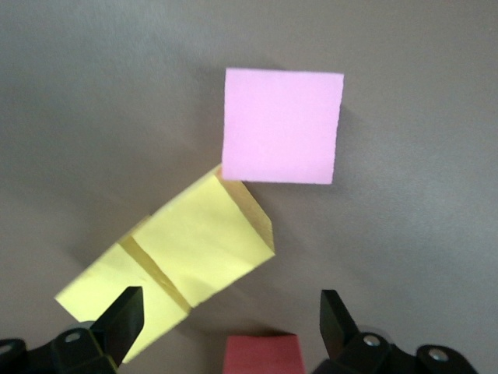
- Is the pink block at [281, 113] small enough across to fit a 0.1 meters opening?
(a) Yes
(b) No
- a
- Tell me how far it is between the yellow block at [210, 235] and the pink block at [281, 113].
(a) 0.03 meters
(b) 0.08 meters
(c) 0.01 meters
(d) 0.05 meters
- b
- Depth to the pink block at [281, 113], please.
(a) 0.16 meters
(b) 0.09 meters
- a
